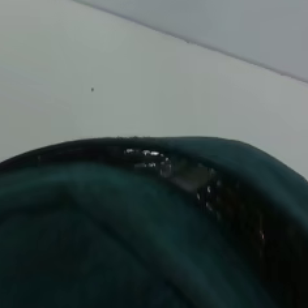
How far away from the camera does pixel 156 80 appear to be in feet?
1.841

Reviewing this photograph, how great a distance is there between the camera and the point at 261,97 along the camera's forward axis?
66.5 centimetres

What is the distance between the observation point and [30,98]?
45.3cm

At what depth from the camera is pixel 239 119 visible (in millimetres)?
625

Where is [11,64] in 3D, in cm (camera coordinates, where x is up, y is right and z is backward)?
(5.2, -8.2, -45.2)

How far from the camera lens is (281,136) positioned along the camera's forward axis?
663 mm

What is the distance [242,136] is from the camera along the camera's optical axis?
617 millimetres

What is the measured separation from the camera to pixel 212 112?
0.599 m

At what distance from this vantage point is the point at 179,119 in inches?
22.13

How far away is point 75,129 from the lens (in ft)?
1.547

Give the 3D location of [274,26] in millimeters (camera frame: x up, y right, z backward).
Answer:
(96, 90, -628)

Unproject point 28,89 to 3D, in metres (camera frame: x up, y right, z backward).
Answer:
(0.038, -0.072, -0.455)
